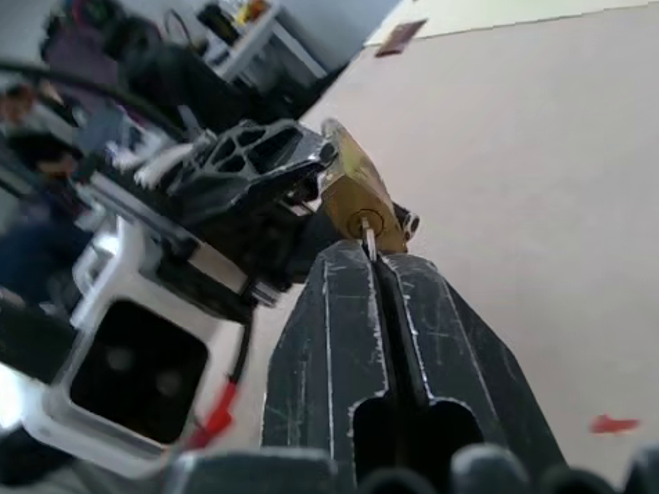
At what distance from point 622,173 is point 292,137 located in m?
0.178

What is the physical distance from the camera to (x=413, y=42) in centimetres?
56.9

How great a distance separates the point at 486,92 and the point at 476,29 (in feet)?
0.379

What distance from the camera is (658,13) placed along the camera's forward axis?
12.52 inches

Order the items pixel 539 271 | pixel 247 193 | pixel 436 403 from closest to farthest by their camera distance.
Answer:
1. pixel 436 403
2. pixel 247 193
3. pixel 539 271

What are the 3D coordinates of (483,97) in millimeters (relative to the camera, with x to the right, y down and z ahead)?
(112, -108, 394)

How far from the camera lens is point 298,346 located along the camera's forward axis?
68 mm

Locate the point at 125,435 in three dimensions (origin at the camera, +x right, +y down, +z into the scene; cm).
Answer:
(-6.3, 5.8, 16.9)

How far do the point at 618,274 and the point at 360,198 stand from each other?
15.6 centimetres

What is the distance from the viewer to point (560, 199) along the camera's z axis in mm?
271

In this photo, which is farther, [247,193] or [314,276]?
[247,193]

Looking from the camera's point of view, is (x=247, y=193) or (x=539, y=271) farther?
(x=539, y=271)

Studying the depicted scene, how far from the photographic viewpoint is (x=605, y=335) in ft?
0.685

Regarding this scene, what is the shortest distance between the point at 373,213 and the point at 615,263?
0.155 meters

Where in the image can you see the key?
[368,244]

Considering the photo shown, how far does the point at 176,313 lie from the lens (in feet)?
0.602

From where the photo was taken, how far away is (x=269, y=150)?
0.160 m

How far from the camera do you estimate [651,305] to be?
0.205m
